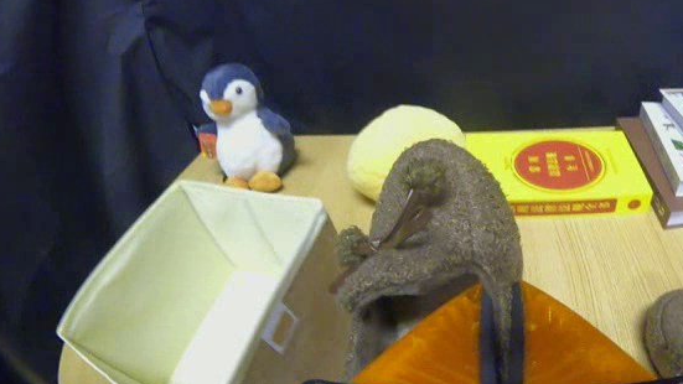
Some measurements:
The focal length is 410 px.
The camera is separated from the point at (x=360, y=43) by 70.9 cm.
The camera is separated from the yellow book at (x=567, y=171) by 46.8 cm.
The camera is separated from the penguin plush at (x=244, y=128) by 61.3 cm.
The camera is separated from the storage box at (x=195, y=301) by 44.7 cm.
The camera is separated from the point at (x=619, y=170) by 43.9 cm.
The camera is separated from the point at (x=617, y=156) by 45.7 cm.
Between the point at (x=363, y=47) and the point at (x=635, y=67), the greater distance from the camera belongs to the point at (x=363, y=47).
